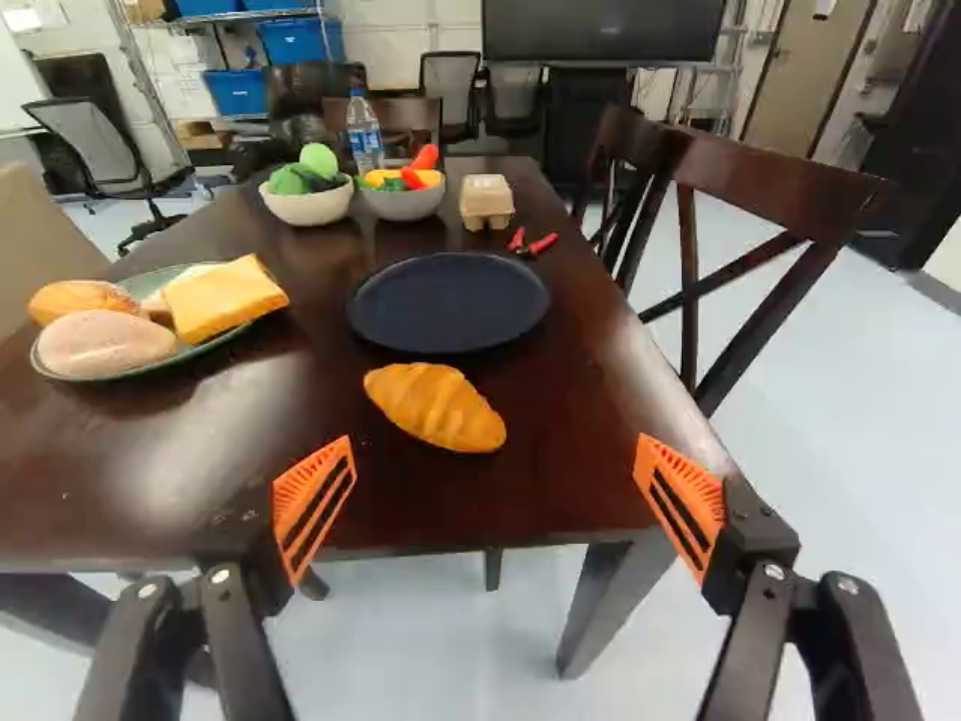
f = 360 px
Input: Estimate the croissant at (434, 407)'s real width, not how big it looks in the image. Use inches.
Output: 2.6 in
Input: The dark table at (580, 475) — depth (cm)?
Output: 27.9 cm
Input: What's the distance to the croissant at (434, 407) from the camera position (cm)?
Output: 28.3 cm
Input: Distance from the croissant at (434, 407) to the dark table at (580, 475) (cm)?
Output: 12.6 cm
